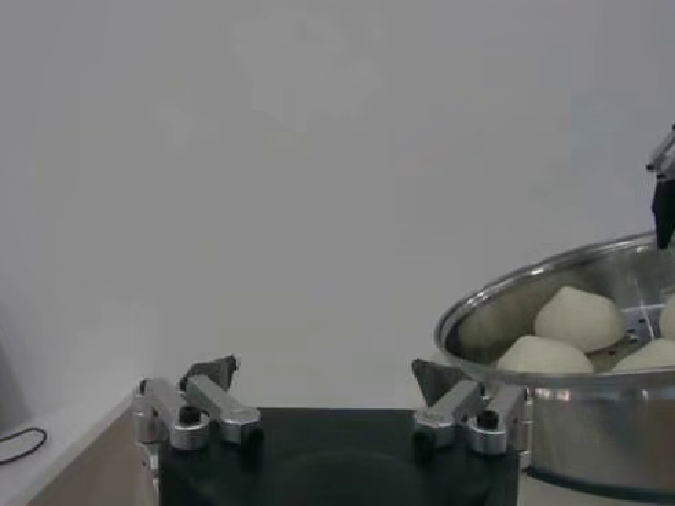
distance from camera to the point at (x=648, y=65): 61.3 centimeters
the point at (x=189, y=190) distance from lens: 66.1 centimeters
d(the point at (x=325, y=107), the point at (x=503, y=349)): 40.0 centimeters
distance camera to the point at (x=333, y=200): 65.6 centimeters
the point at (x=325, y=107) range from camera: 64.2 centimeters
the point at (x=503, y=349) camera depth: 44.5 centimeters
